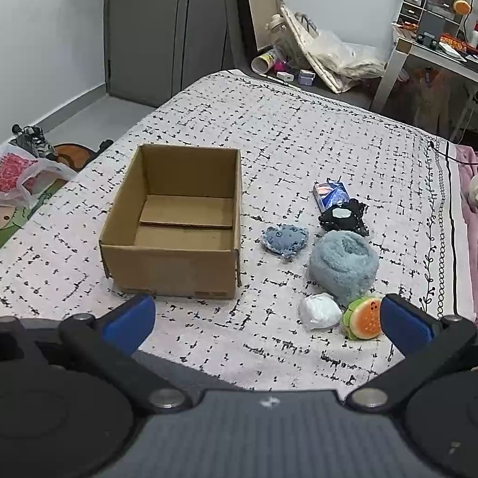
Range to the cardboard box?
0.480 m.
How far from the camera would you say the patterned bedspread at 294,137 is?
0.726 m.
Give an estimate of the distance between the blue tissue pack at 331,192 and the blue plush toy at 284,240.
0.136 m.
Determine the distance from the patterned bedspread at 294,137 to the blue knitted toy at 343,263.
0.394 m.
I need the width of the blue knitted toy at 343,263.
0.088 m.
Report the depth value at the blue plush toy at 284,240.
0.481 m.
